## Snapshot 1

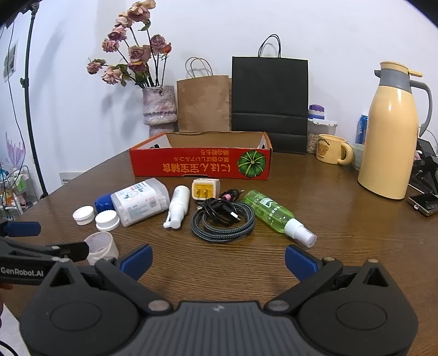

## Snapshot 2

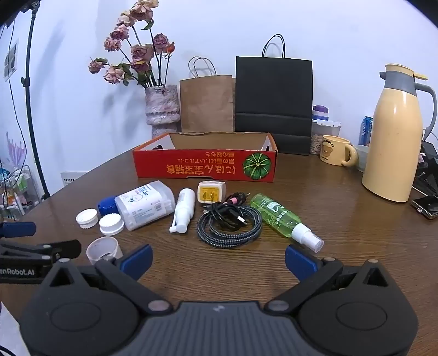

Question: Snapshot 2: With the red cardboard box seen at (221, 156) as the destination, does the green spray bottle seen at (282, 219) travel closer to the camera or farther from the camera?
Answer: farther

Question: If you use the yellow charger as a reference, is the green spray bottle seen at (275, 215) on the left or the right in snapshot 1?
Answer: right

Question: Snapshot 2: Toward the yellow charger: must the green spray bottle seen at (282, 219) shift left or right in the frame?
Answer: left

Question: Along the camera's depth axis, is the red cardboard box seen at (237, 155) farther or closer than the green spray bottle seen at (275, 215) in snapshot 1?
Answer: farther

